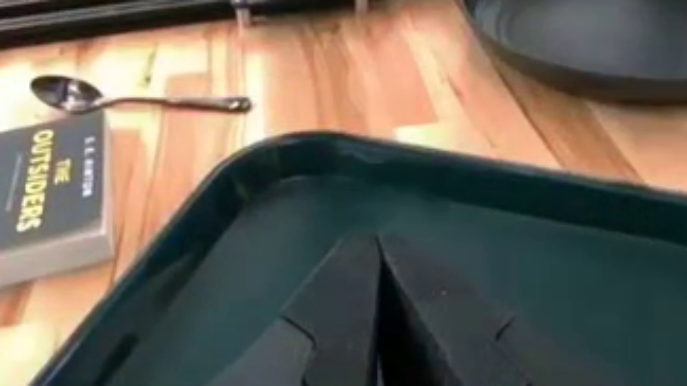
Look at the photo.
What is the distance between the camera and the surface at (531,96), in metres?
~0.476 m.
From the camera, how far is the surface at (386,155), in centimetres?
~40.9 cm.
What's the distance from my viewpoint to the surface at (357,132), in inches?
~18.1 in.
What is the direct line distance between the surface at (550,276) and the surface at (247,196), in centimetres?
~17.7 cm.
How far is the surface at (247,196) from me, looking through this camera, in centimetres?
~41.3 cm.
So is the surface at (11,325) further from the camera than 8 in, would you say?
Yes.
